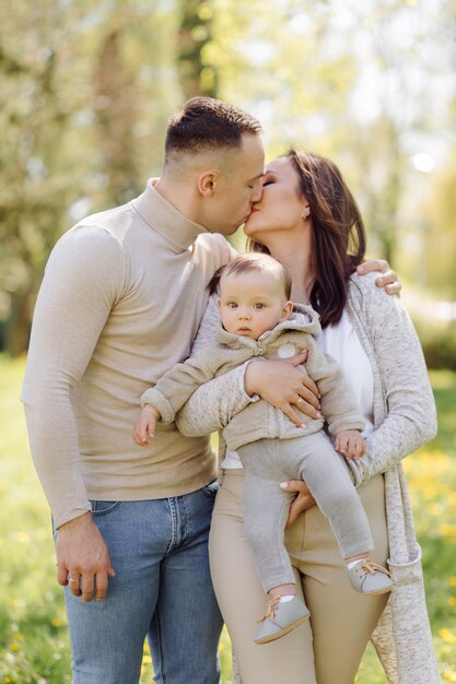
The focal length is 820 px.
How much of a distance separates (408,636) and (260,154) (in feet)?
5.42

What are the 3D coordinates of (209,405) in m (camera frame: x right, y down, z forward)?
(-0.06, 0.19, 2.51)

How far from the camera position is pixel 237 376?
98.1 inches

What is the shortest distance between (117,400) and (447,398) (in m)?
10.9

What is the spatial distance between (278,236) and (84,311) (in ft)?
2.89

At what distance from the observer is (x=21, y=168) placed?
1720 centimetres

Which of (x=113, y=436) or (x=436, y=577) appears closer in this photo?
(x=113, y=436)

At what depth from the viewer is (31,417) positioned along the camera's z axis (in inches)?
92.9

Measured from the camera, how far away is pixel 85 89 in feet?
54.2

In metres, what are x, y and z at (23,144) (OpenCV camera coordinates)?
(-4.26, -4.11, 17.17)

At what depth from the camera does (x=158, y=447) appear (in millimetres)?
2629

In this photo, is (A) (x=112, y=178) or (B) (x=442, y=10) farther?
(A) (x=112, y=178)

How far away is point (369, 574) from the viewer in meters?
2.36

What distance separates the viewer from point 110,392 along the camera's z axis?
2.54 meters

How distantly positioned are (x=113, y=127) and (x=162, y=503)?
1750 centimetres

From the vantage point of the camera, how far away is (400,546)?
8.64ft

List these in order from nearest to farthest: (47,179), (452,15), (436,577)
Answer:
(436,577) < (452,15) < (47,179)

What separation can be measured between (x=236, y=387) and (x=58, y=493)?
0.60m

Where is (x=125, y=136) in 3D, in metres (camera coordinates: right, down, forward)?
(-2.40, -4.81, 19.22)

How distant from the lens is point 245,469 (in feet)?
8.29

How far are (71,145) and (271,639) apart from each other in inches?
730

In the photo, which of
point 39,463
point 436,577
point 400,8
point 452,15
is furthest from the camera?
point 400,8

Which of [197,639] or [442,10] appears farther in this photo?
[442,10]
